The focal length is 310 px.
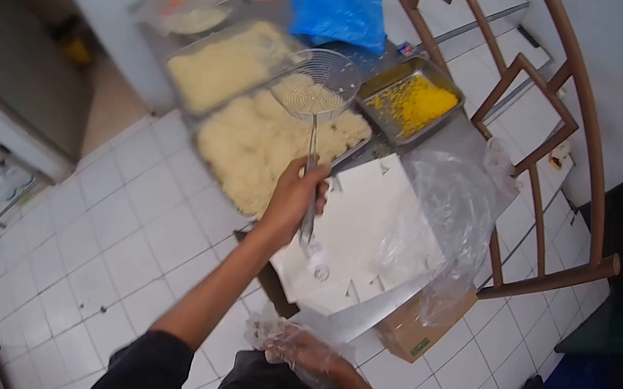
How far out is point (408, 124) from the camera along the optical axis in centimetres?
81.0

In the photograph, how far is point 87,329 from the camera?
3.948 ft

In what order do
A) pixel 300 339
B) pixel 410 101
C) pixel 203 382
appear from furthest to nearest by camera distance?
pixel 203 382 → pixel 410 101 → pixel 300 339

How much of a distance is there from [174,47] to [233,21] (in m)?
0.223

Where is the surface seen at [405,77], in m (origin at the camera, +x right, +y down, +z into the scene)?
(0.299, -0.356, 0.863)

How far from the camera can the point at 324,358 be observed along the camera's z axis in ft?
1.268

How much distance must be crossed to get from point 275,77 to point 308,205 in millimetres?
531

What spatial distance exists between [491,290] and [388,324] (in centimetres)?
61.5

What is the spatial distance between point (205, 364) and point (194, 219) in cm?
78.1

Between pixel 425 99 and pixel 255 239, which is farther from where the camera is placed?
pixel 425 99

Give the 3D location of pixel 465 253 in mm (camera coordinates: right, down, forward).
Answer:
(340, 123, 595)

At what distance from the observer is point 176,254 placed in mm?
1469

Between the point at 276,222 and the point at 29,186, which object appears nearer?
the point at 276,222

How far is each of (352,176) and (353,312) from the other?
0.306 metres

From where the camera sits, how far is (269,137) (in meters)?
0.652

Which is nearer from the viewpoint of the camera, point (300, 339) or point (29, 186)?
point (300, 339)

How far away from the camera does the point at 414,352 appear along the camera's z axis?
939 millimetres

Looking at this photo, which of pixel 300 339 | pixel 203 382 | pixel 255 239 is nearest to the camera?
pixel 255 239

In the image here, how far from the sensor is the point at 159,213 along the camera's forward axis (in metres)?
1.535

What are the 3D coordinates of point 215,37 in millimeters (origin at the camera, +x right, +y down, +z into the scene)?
(-298, -523, 877)

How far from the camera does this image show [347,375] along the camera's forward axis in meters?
0.380

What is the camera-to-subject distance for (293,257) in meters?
0.651

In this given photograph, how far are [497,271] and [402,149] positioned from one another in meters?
0.817
